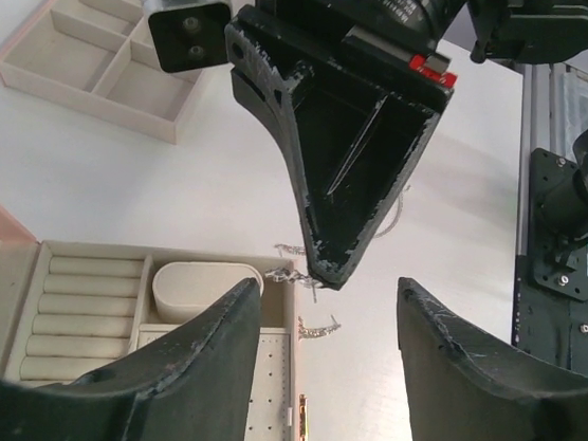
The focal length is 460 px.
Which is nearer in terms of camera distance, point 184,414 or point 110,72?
point 184,414

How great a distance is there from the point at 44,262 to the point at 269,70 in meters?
0.203

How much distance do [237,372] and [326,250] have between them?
7.2 centimetres

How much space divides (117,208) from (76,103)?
11.6 cm

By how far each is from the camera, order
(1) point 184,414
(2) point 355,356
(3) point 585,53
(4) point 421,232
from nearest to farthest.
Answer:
(1) point 184,414, (2) point 355,356, (4) point 421,232, (3) point 585,53

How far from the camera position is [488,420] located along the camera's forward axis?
58 mm

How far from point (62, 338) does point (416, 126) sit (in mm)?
247

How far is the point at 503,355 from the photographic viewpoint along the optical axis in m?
0.080

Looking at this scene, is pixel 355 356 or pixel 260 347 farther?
pixel 355 356

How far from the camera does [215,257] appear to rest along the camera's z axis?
32.0cm

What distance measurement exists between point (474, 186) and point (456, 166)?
3.2 cm

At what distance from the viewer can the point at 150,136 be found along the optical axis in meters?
0.458

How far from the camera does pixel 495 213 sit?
505 millimetres

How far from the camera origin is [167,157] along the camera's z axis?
0.452 metres

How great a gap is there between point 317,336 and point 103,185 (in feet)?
0.768

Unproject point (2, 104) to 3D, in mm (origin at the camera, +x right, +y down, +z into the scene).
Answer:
(-267, -107, 442)

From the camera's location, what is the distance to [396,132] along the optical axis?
18.8 centimetres

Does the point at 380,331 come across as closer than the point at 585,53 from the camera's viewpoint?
Yes

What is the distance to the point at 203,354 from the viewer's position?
0.086 m

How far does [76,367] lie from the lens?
28.5 centimetres

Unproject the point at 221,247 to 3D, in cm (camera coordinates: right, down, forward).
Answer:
(-6.4, 2.5, 41.6)

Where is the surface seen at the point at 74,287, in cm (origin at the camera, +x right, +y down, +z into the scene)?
(-14.1, 4.3, 30.3)

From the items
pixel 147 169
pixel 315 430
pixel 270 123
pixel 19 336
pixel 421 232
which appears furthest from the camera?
pixel 421 232
